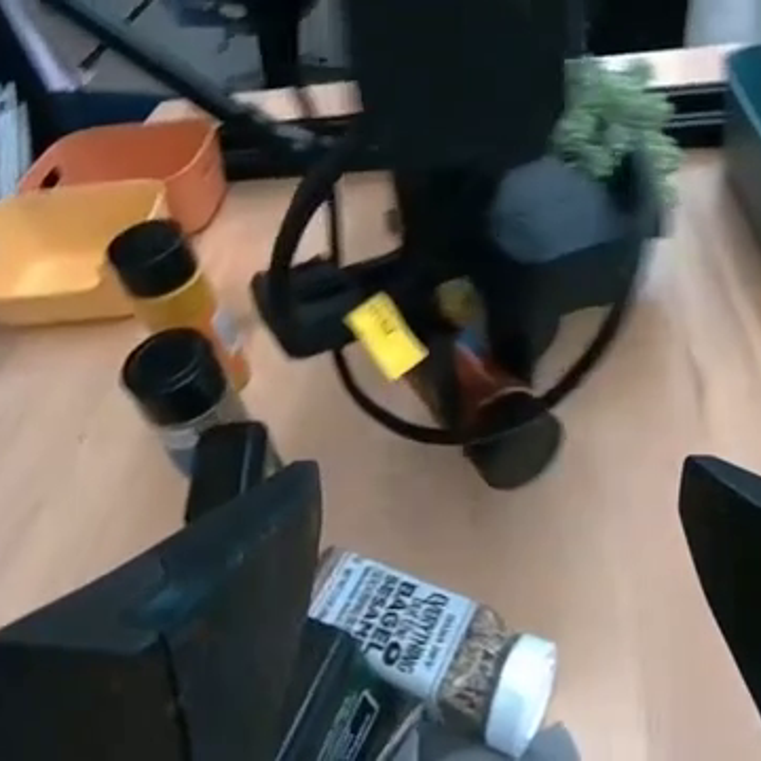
Question: Trimming the image from the bottom edge upward, which of the black lid at <155, 263> or the white-lidded jar at <444, 652> stays visible longer?
Answer: The black lid.

Question: To tow the black lid at <155, 263> toward the nearer side edge of the picture, do you pull it right?
Answer: No.

Question: Suppose an object were set at the exact midpoint of the black lid at <155, 263> and the white-lidded jar at <444, 652>. Would it show up right of the black lid at <155, 263> in the image?
Answer: Yes.

